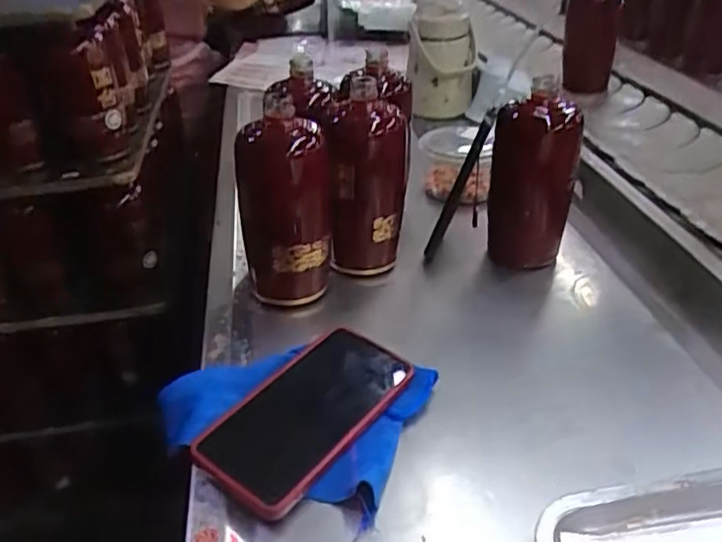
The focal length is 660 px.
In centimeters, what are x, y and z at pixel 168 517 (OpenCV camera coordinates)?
(-33.7, 43.1, 115.3)

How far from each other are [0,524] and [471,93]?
112.1cm

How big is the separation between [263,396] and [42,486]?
32.70 inches

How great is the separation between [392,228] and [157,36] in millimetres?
754

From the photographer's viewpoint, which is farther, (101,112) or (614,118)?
(614,118)

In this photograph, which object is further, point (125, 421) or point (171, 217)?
point (125, 421)

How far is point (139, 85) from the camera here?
1.053m

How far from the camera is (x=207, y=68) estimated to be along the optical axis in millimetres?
1428

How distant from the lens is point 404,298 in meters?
0.702

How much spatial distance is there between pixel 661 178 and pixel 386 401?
1.815 feet

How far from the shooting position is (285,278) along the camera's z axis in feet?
2.014

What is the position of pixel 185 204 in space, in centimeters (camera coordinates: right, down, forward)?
(-24.3, -9.1, 91.3)

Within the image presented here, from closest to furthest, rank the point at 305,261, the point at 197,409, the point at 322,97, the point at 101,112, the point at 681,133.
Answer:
the point at 197,409, the point at 305,261, the point at 322,97, the point at 101,112, the point at 681,133

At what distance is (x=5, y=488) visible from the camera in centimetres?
111.3

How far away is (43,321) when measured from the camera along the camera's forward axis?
0.947 meters

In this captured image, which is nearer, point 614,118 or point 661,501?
point 661,501

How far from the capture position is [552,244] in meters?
0.711

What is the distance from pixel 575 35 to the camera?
1095 mm

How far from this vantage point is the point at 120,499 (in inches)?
44.91

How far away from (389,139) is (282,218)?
6.14 inches

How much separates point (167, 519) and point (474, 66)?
964 mm

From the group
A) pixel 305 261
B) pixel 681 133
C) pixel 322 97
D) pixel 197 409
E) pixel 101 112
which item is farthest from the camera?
pixel 681 133

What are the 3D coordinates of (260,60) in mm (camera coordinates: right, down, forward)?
(-208, -433, 1360)
